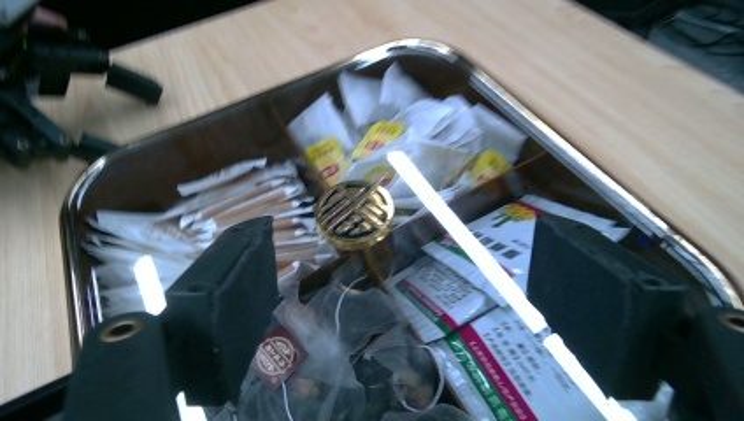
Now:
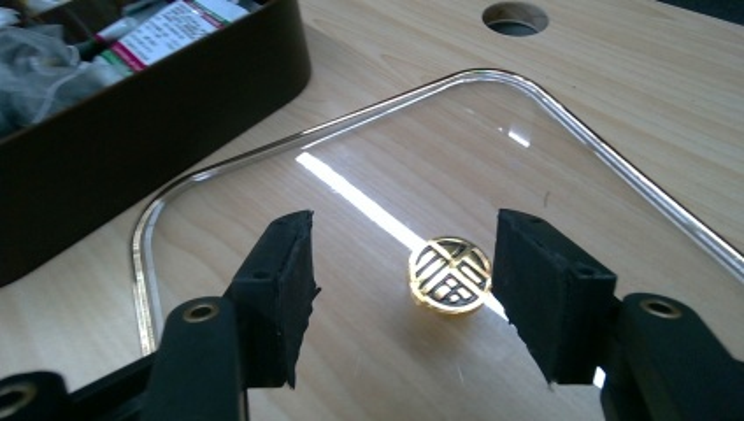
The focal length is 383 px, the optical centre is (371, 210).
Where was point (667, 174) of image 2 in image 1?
out of view
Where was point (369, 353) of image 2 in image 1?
out of view
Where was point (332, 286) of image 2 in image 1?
out of view
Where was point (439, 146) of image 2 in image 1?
out of view
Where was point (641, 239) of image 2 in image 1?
out of view
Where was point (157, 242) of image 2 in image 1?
out of view
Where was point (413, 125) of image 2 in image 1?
out of view
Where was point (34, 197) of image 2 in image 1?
out of view
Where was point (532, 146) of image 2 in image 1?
out of view
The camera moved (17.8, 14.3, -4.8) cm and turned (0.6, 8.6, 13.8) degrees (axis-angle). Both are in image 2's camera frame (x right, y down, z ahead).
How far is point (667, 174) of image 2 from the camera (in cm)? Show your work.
Same point in image 1: out of view, so can't triangulate
Estimated depth ~ 20.4 cm
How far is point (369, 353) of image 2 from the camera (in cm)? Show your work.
Same point in image 1: out of view, so can't triangulate
Estimated depth ~ 16.0 cm
